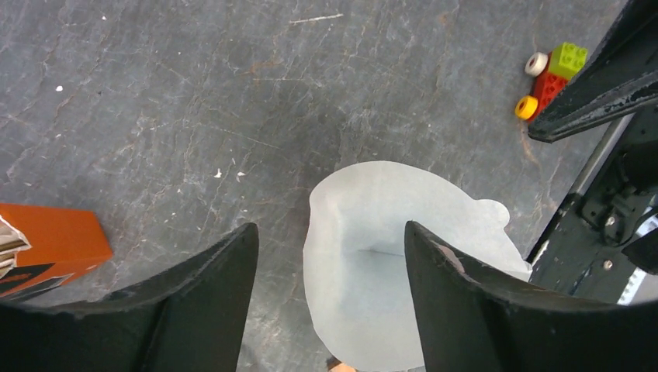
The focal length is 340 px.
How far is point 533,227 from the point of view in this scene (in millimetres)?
414

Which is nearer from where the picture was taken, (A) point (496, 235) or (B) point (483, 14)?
(A) point (496, 235)

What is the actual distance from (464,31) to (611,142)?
0.245 metres

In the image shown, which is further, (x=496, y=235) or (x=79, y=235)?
(x=79, y=235)

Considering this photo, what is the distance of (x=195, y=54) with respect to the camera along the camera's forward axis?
39.9cm

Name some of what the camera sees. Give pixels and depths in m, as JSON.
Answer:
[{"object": "filter", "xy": [388, 256], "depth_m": 0.176}]

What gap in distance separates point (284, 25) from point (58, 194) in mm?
320

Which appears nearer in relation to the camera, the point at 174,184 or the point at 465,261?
the point at 465,261

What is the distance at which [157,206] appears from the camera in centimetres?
36.9

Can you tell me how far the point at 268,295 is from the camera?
368 mm

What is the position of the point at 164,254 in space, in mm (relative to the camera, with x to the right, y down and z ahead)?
(-184, 73, 362)

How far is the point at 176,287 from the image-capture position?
0.080m

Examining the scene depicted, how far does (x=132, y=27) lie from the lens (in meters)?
0.396

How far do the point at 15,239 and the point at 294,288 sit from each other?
23.9 cm

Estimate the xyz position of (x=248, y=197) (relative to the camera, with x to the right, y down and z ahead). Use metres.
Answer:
(-0.097, 0.012, 0.381)

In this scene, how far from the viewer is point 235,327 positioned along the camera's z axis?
0.114 m

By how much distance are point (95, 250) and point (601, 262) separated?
575 millimetres

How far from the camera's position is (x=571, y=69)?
40.2 centimetres
